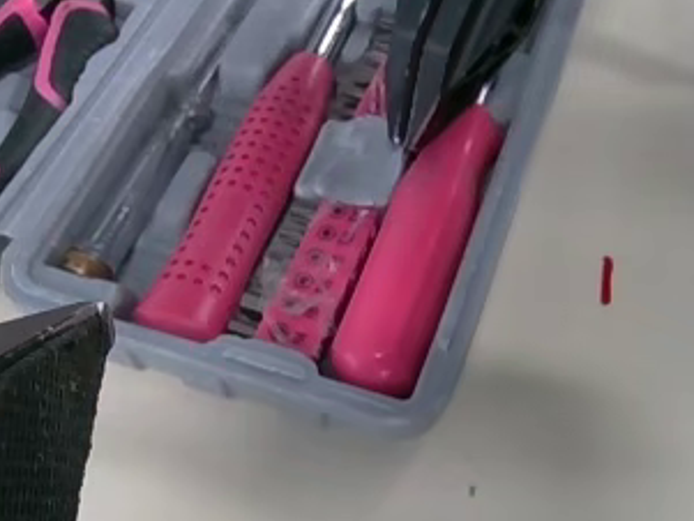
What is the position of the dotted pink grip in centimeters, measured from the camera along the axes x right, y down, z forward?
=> [-2.0, -2.6, 24.9]
